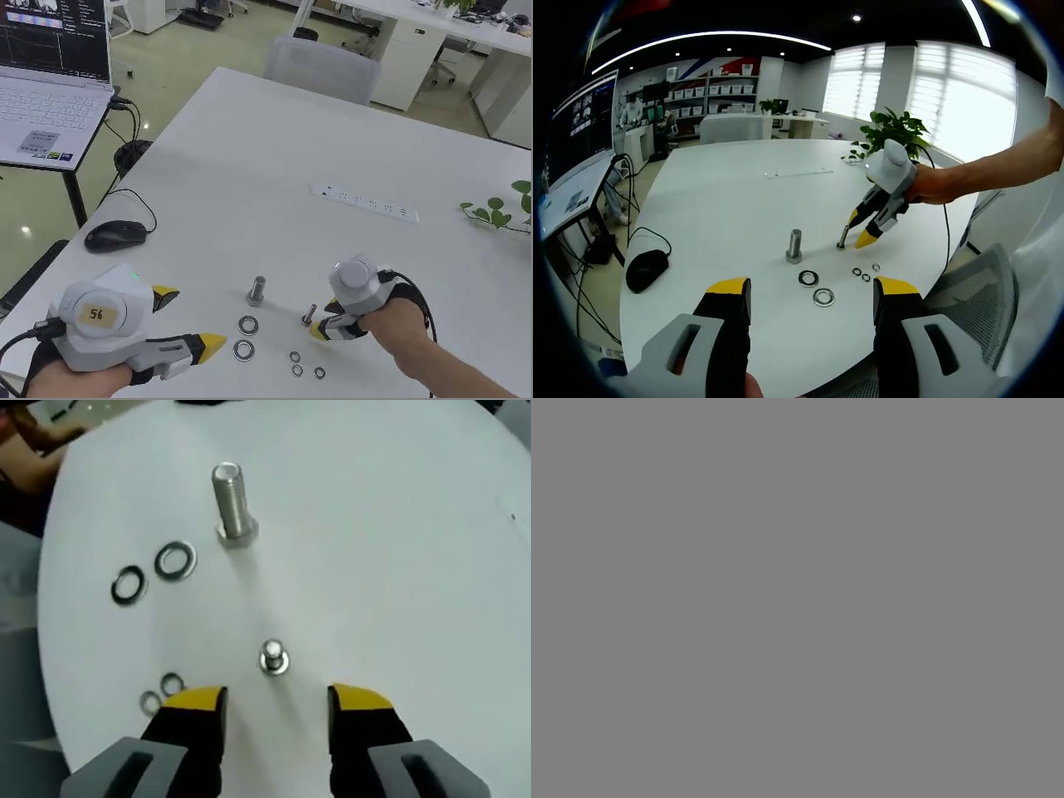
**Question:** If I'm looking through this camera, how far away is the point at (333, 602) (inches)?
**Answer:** 6.8

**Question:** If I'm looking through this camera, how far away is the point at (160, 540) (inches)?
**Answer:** 7.7

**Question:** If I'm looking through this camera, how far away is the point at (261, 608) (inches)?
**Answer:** 6.8

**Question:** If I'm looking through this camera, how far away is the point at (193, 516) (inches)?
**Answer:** 8.0

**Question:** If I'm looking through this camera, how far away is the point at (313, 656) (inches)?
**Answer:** 6.3

